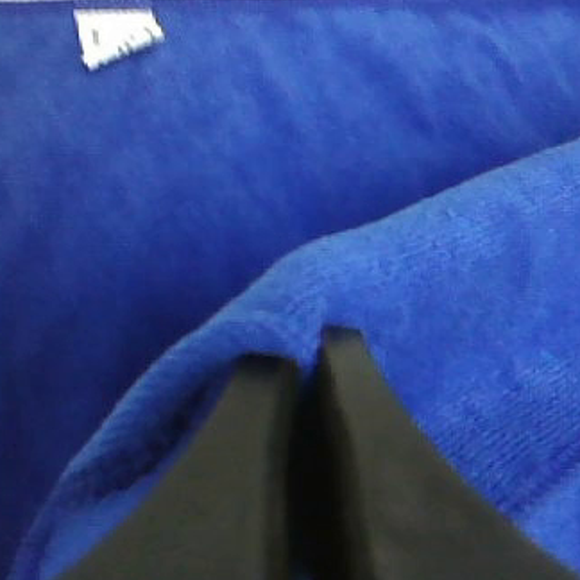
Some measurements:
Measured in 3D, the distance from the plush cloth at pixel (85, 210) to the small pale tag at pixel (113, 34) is 2.4 inches.
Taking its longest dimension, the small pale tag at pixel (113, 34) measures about 1.0 inches.
